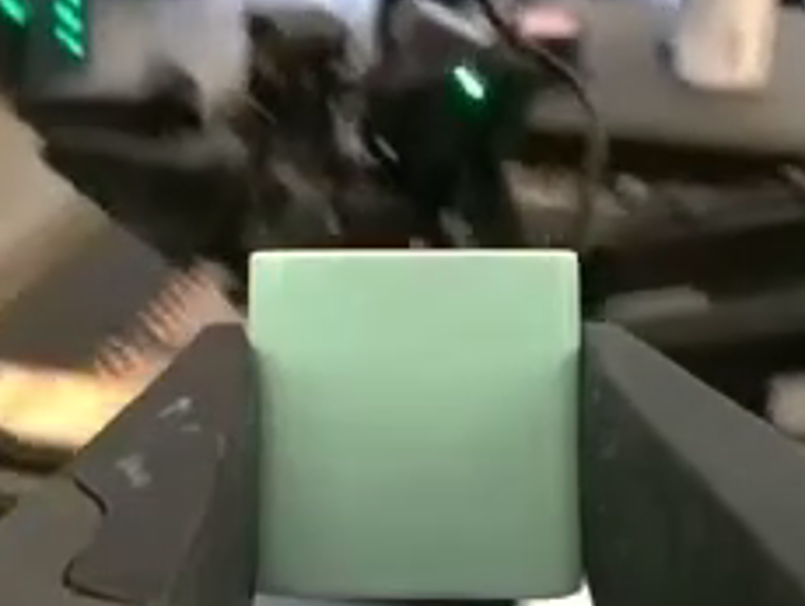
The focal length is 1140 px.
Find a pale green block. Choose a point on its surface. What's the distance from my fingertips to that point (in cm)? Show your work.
Where the fingertips would meet: at (412, 403), depth ≈ 11.0 cm
Pale green block: at (411, 338), depth ≈ 10.1 cm
Ahead = object depth - fingertip depth = 10.1 - 11.0 = -0.9 cm
Right of the fingertips ≈ -0.1 cm
Down from the fingertips ≈ -0.7 cm
Distance = √(ahead² + right² + down²) = √((-0.9)² + (-0.1)² + (-0.7)²) = 1.1 cm
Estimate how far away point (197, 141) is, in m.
0.45
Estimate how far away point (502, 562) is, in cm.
10.0
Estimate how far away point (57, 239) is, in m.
3.16
